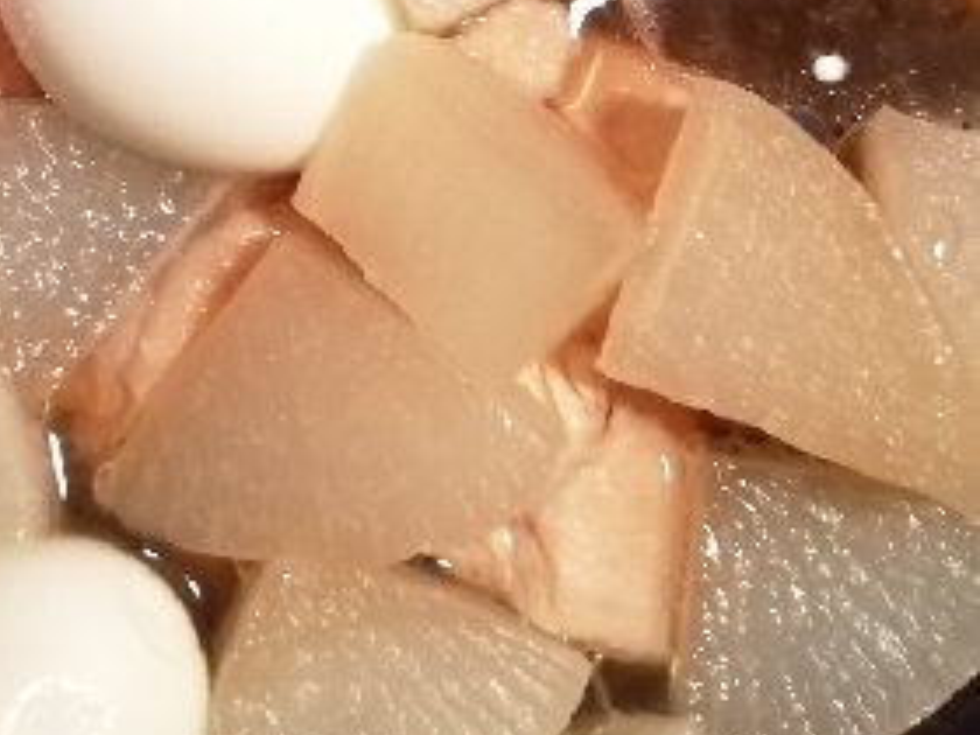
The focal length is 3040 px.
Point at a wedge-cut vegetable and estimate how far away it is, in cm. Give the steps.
Position in the image: (323, 432)
Opposite edges: (138, 425), (554, 439)
Size in the image = sqrt((554 - 138)**2 + (439 - 425)**2) = 416 px
Physical size ~ 5.2 cm
Distance = focal length * physical size / size in the image = 3040 * 5.2 / 416 = 38.0 cm
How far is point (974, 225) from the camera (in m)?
0.395
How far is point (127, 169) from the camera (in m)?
0.397
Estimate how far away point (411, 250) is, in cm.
37.7
